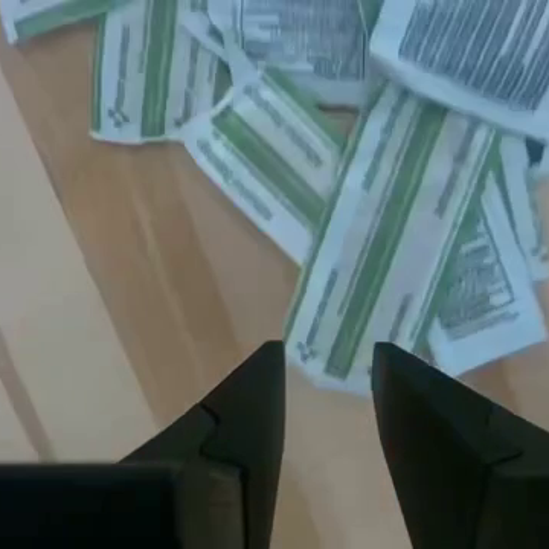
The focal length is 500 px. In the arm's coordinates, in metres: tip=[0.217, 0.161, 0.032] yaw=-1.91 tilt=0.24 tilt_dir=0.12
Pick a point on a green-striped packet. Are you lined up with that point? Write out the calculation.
Green-striped packet: at (362, 304)
Where the gripper would land: (332, 320)
Gap right in the image: about 0.009 m
Gap up in the image: about 0.005 m
Image right, in the arm's axes = (cos(yaw), sin(yaw)) = (cos(-1.91), sin(-1.91)) = (-0.333, -0.943)
Image up, in the arm's axes = (-sin(yaw), cos(yaw)) = (0.943, -0.333)
Move = gap right * image right + gap up * image up = 0.009 * (-0.333, -0.943) + 0.005 * (0.943, -0.333) = (0.002, -0.010) m
Target = tip + move = (0.217, 0.161) + (0.002, -0.010) = (0.219, 0.151) m
Distance to move = sqrt(0.002^2 + (-0.010)^2) = 0.010 m
Lined up (within 0.02 m)? 0.010 < 0.02, so yes
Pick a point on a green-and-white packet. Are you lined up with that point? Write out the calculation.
Green-and-white packet: at (487, 327)
Where the gripper would land: (332, 320)
Gap right in the image: about 0.045 m
Gap up in the image: about -0.001 m
Image right, in the arm's axes = (cos(yaw), sin(yaw)) = (cos(-1.91), sin(-1.91)) = (-0.333, -0.943)
Image up, in the arm's axes = (-sin(yaw), cos(yaw)) = (0.943, -0.333)
Move = gap right * image right + gap up * image up = 0.045 * (-0.333, -0.943) + (-0.001) * (0.943, -0.333) = (-0.016, -0.042) m
Target = tip + move = (0.217, 0.161) + (-0.016, -0.042) = (0.201, 0.119) m
Distance to move = sqrt((-0.016)^2 + (-0.042)^2) = 0.045 m
Lined up (within 0.02 m)? 0.045 >= 0.02, so no
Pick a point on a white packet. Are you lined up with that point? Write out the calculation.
White packet: at (493, 55)
Where the gripper would land: (332, 320)
Gap right in the image: about 0.040 m
Gap up in the image: about 0.071 m
Image right, in the arm's axes = (cos(yaw), sin(yaw)) = (cos(-1.91), sin(-1.91)) = (-0.333, -0.943)
Image up, in the arm's axes = (-sin(yaw), cos(yaw)) = (0.943, -0.333)
Move = gap right * image right + gap up * image up = 0.040 * (-0.333, -0.943) + 0.071 * (0.943, -0.333) = (0.054, -0.061) m
Target = tip + move = (0.217, 0.161) + (0.054, -0.061) = (0.271, 0.100) m
Distance to move = sqrt(0.054^2 + (-0.061)^2) = 0.081 m
Lined up (within 0.02 m)? 0.081 >= 0.02, so no
